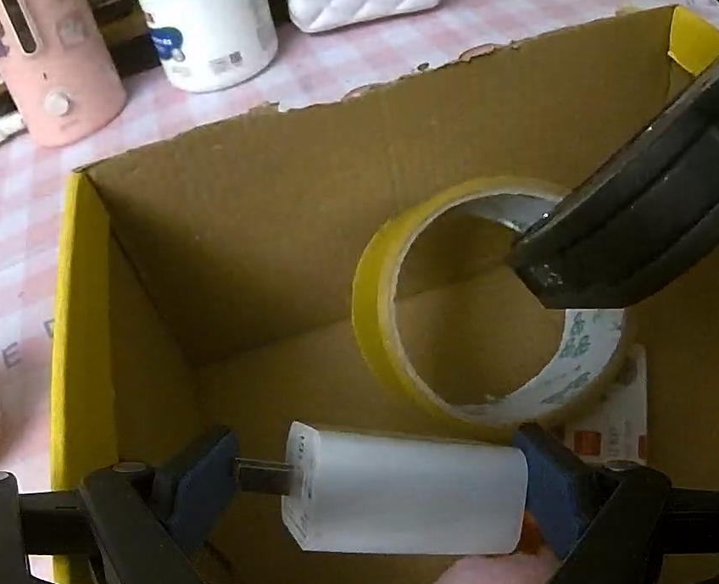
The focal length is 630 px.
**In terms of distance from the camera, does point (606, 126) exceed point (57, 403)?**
yep

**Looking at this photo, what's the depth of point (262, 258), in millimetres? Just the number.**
242

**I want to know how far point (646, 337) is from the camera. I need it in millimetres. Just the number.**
251

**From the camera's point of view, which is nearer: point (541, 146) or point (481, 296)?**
point (541, 146)

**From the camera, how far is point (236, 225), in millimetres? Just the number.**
228

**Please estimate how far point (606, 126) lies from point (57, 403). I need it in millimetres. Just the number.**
225

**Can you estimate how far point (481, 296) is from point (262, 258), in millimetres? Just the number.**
101

